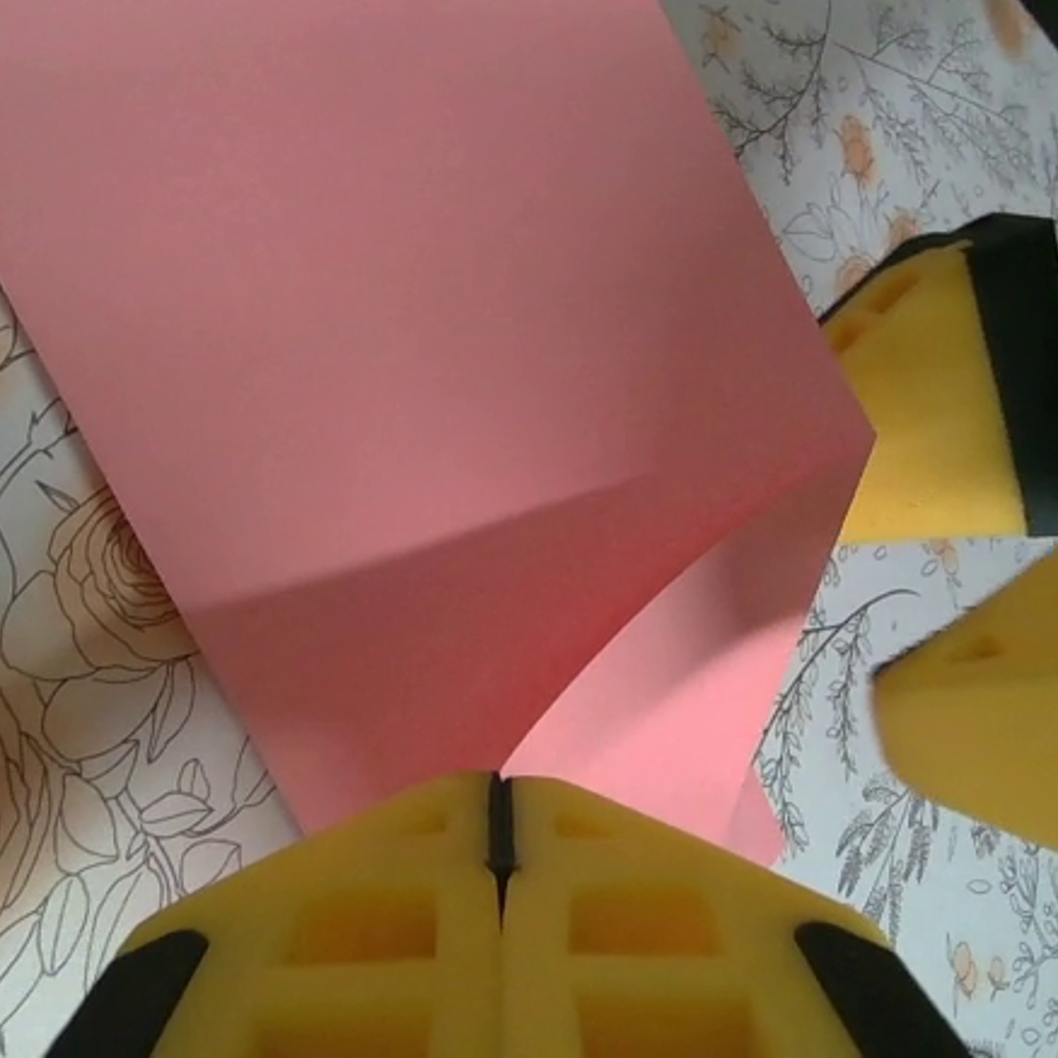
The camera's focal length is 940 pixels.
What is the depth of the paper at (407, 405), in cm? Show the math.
Real size ≈ 10.0 cm
Edges: (142, 538), (766, 226)
Size in the image = sqrt((766 - 142)^2 + (538 - 226)^2) = 698 px
Depth = focal length * real size / size in the image = 940 * 10.0 / 698 = 13.5 cm
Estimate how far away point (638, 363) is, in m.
0.134
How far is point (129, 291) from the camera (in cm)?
12.6
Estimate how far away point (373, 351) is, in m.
0.131
